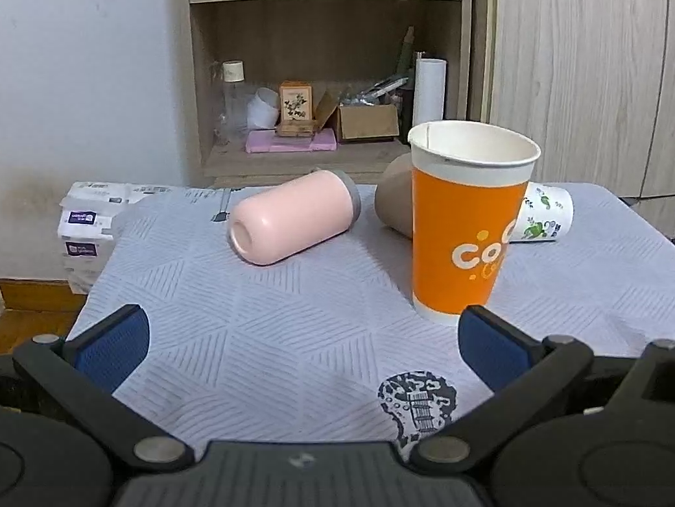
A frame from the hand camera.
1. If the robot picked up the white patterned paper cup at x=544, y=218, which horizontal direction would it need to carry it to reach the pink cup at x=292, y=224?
Left.
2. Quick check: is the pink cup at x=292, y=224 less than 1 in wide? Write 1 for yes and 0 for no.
0
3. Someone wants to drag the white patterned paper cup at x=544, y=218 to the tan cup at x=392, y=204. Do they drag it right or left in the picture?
Left.
